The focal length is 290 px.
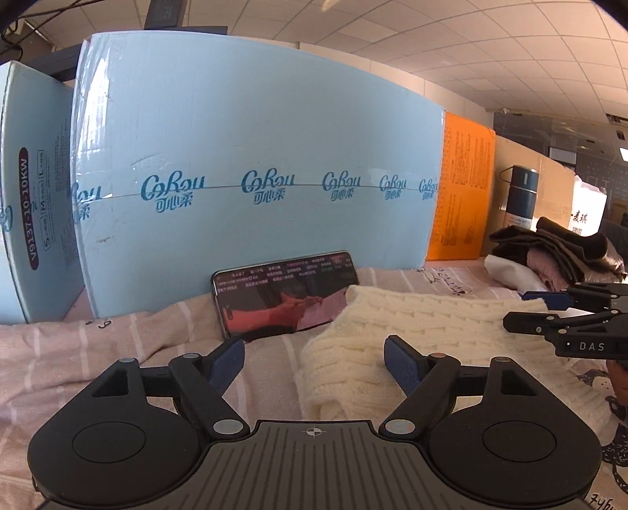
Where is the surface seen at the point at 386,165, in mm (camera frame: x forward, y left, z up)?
(336, -87, 128)

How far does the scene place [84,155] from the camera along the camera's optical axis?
0.155 metres

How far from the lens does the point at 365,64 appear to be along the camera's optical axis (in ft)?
11.872

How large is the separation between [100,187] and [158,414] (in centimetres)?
19.3

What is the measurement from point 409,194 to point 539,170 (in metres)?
0.486

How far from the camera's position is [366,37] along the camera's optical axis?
2.846 meters

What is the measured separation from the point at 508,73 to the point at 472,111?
2017 mm

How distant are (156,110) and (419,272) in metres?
0.379

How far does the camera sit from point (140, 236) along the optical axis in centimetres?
20.3

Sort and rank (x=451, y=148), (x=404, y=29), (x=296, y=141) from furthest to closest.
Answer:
(x=404, y=29)
(x=451, y=148)
(x=296, y=141)

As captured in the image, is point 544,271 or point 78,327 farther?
point 544,271

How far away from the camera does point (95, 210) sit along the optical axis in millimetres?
174

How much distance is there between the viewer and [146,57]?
0.152m

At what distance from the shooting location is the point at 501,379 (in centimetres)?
7.4

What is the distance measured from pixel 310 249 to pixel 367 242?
8.6 centimetres

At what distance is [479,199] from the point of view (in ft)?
1.708

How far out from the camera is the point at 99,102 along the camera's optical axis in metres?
0.145

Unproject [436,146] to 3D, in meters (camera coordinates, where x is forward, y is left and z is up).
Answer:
(0.388, -0.182, 0.186)

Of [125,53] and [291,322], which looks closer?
[125,53]

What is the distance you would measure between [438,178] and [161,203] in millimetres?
387

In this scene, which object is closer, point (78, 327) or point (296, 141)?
point (78, 327)

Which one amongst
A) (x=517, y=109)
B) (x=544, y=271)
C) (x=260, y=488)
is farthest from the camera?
(x=517, y=109)

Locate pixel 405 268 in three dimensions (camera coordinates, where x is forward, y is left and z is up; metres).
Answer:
(0.429, -0.136, 0.002)
